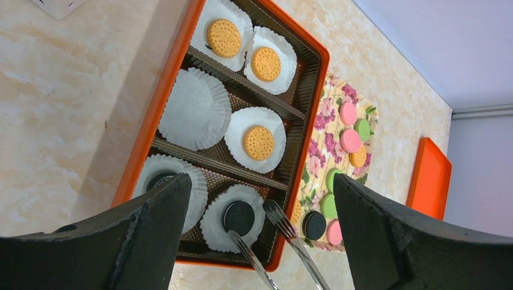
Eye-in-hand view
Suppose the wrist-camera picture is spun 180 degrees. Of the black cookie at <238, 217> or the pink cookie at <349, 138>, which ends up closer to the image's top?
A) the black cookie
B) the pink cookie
A) the black cookie
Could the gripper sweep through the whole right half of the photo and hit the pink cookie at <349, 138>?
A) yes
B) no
A) yes
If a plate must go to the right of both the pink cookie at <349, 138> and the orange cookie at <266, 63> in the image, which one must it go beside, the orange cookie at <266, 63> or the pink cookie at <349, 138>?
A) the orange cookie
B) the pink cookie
B) the pink cookie
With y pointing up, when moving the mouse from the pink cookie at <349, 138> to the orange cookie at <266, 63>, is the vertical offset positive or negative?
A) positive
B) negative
A) positive
